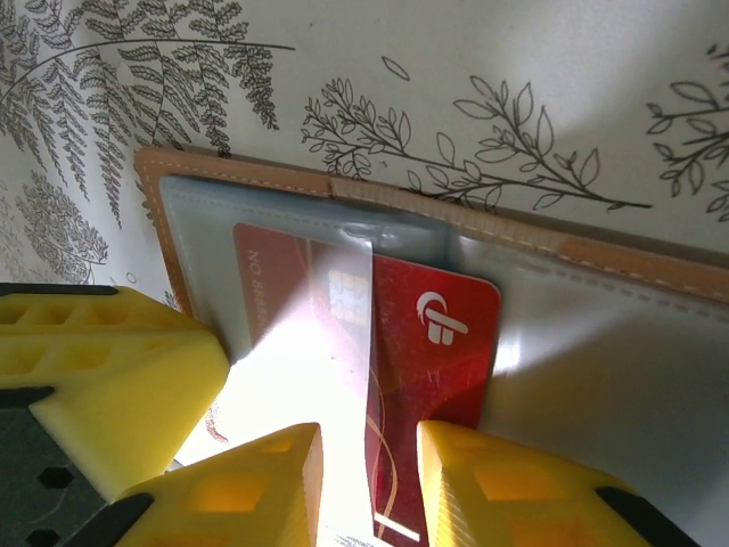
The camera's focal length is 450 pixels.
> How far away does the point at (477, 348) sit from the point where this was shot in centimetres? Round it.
approximately 8 centimetres
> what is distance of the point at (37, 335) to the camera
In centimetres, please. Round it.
approximately 10 centimetres
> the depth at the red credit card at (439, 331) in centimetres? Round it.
approximately 8 centimetres
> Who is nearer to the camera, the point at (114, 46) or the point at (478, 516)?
the point at (478, 516)
